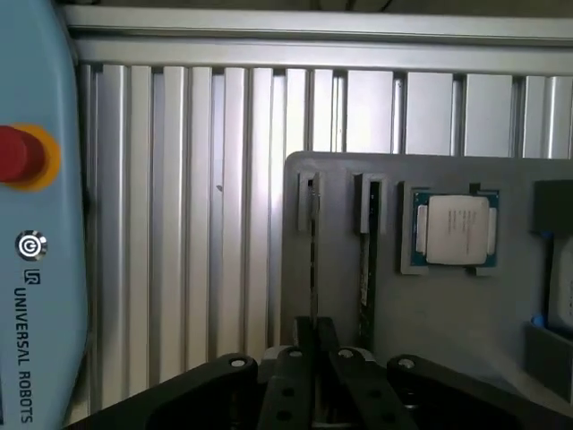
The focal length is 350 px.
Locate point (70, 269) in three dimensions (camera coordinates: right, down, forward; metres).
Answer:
(-0.124, 0.029, 0.201)

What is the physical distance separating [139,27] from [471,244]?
252 mm

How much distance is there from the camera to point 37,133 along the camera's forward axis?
0.632 ft

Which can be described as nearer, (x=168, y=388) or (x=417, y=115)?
(x=168, y=388)

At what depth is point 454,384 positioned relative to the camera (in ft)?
0.288

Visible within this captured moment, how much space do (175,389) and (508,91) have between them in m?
0.261

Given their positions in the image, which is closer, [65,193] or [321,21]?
[65,193]

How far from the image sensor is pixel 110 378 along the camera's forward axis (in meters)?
0.237

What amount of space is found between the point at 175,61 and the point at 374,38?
132 millimetres

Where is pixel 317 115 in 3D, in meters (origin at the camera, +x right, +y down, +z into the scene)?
(0.021, -0.068, 0.232)

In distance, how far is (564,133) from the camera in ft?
0.767

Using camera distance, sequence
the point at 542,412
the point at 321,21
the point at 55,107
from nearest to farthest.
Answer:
the point at 542,412 → the point at 55,107 → the point at 321,21

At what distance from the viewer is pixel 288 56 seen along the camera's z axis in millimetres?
230

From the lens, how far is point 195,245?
0.773 ft

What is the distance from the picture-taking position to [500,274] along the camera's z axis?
0.228m

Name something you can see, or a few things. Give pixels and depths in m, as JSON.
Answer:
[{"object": "red button", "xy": [18, 151], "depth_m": 0.176}, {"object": "ram", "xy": [365, 269], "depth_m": 0.215}, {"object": "pale-blue pendant", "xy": [36, 269], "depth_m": 0.198}]

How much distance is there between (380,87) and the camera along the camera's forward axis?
0.759 ft

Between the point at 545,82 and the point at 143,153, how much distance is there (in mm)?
272
